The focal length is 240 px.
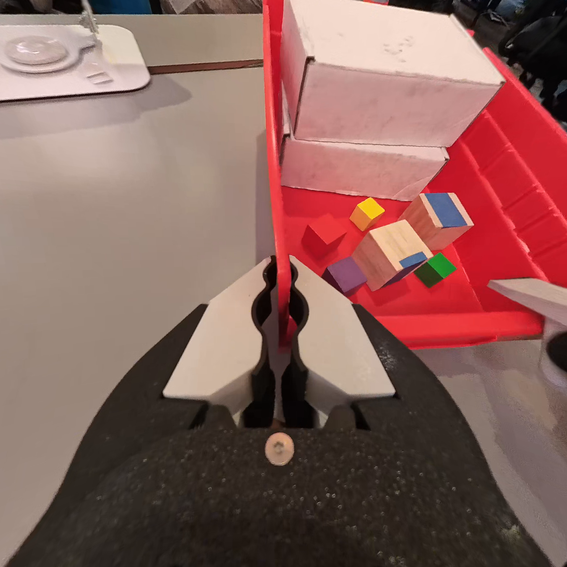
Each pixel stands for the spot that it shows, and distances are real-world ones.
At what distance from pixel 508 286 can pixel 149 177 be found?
320mm

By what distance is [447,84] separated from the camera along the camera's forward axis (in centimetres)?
17.4

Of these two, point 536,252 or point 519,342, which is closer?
point 536,252

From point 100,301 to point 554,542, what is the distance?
0.341 metres

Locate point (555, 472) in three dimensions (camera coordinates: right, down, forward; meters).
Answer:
(0.190, 0.132, 0.166)

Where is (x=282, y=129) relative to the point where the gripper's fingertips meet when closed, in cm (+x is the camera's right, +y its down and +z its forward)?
(-0.1, -12.1, 5.6)

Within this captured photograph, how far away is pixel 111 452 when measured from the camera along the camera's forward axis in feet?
0.172

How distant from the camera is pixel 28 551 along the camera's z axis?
4.0 cm

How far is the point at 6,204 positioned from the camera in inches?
8.02

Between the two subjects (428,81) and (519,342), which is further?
(519,342)

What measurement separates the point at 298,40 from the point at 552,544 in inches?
14.71

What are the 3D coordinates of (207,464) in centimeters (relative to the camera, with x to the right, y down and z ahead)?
(-1.5, 3.6, 4.7)

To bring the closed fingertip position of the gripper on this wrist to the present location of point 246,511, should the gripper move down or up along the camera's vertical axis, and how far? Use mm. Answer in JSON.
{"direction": "down", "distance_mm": 54}

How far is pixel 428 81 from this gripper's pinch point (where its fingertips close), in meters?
0.169

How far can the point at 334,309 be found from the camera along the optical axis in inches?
3.70

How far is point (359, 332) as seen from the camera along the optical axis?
0.274 feet

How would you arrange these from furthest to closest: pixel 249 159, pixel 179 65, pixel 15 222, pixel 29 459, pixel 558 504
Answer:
1. pixel 179 65
2. pixel 249 159
3. pixel 15 222
4. pixel 558 504
5. pixel 29 459

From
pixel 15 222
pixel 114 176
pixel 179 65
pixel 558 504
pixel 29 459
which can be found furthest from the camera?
pixel 179 65

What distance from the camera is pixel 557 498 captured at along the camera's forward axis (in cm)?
15.9

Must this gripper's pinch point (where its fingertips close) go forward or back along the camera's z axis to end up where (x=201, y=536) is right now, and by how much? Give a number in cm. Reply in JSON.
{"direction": "back", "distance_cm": 11.4}

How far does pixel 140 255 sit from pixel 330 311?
17.8cm

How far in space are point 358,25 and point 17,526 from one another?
38.5 cm

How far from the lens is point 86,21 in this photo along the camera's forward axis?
30.0 cm

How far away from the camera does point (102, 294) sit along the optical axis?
0.594 ft

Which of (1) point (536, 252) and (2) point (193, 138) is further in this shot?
(2) point (193, 138)

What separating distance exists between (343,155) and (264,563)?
0.797 feet

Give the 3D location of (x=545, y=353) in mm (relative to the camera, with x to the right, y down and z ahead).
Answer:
(170, 45, 154)
